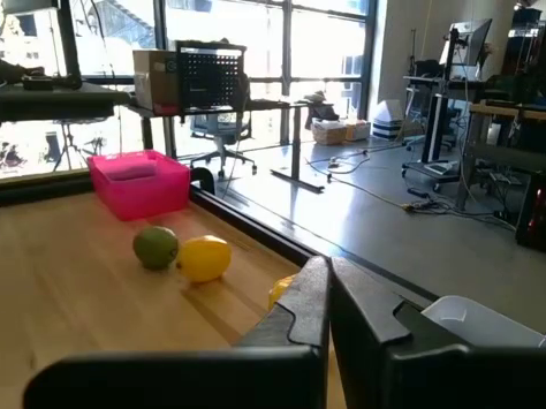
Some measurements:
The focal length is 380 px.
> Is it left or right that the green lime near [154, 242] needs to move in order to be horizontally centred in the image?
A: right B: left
A
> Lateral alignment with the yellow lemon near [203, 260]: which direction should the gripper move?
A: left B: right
A
